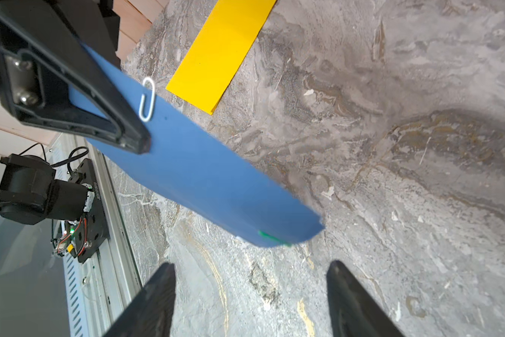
> How far must I translate sideways so my jaws align with the blue document near column 211, row 179 in cm? Reply in plain English.
That's 2.0 cm to the left.
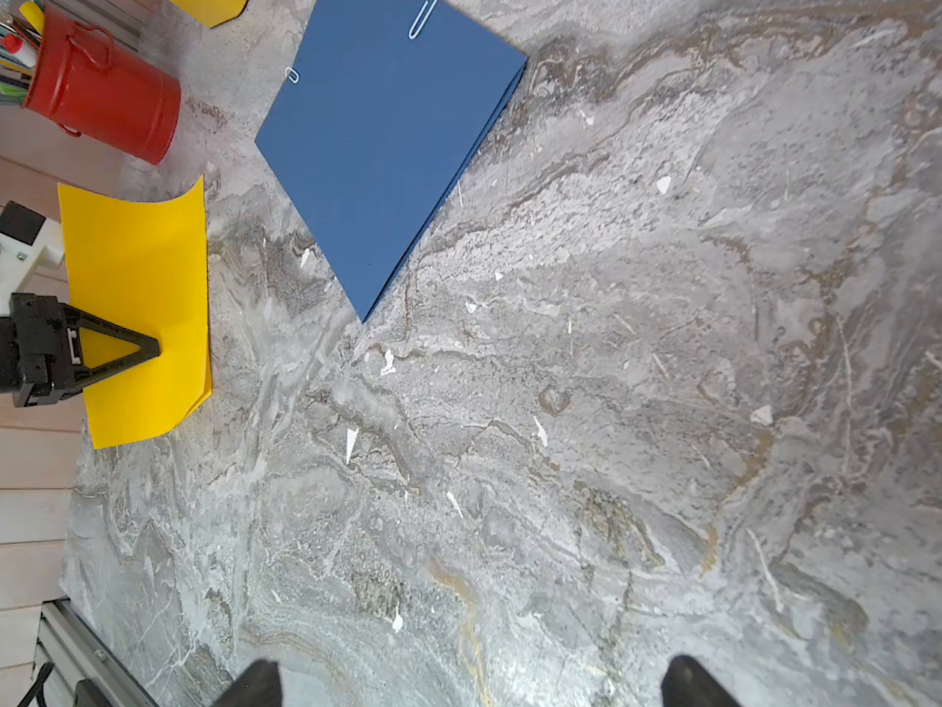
> How far must I translate sideways so my jaws align with the yellow sheet near column 135, row 269 in cm? Reply in plain English.
That's 28.1 cm to the left.
